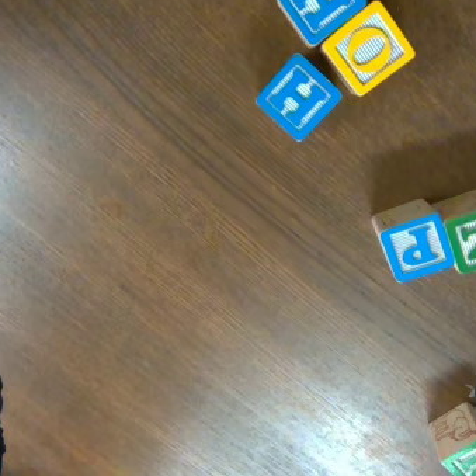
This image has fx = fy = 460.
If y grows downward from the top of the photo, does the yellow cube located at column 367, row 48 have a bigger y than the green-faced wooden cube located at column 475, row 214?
no
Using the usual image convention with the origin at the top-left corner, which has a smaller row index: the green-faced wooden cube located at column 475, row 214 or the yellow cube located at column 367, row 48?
the yellow cube
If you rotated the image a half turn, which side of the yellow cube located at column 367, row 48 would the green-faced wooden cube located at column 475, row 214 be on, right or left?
left
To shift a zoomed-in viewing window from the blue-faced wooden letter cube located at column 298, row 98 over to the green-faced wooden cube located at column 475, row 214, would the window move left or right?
right
